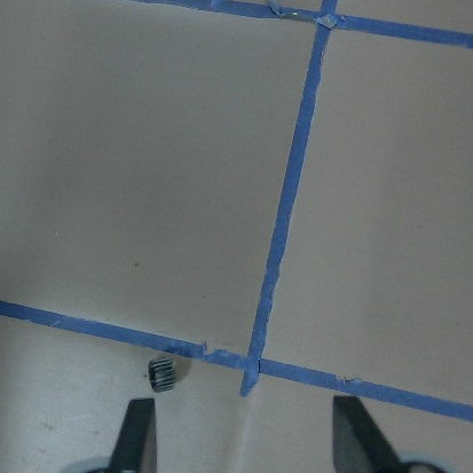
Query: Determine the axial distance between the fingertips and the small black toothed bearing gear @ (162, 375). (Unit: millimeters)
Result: 195 millimeters
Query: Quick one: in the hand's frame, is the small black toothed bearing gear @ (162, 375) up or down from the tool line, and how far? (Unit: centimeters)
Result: down: 5.9 centimeters
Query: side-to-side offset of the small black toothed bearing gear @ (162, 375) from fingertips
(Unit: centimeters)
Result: left: 4.1 centimeters
